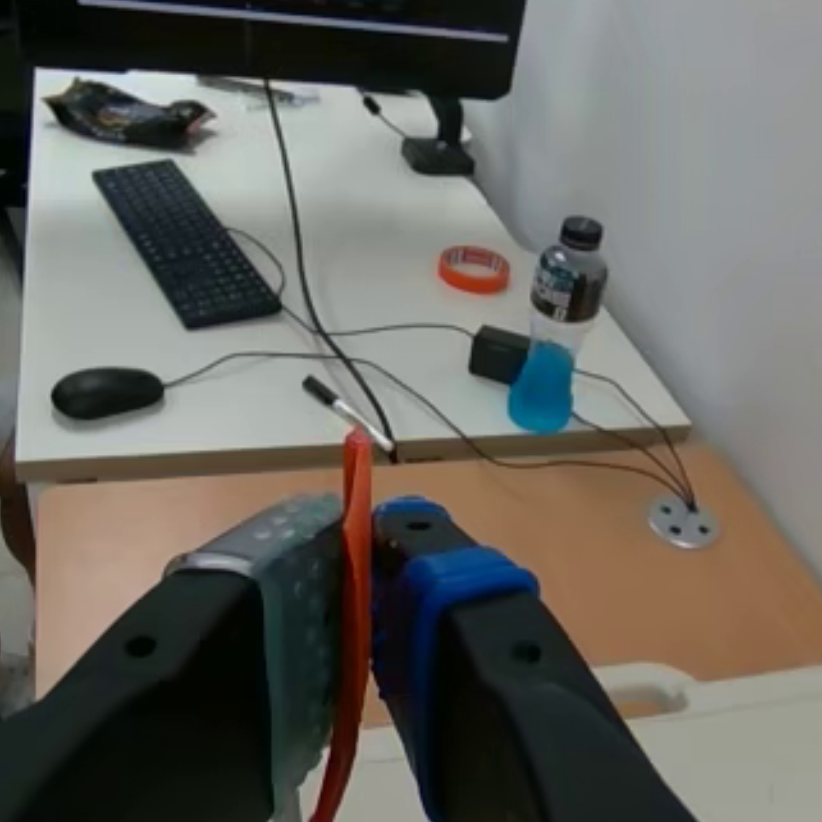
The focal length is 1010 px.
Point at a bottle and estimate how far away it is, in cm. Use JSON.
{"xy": [567, 293], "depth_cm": 95.1}
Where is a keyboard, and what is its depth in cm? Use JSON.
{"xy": [198, 262], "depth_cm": 117.7}
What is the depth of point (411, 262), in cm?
129.0
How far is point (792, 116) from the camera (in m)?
0.926
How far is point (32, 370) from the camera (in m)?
0.993
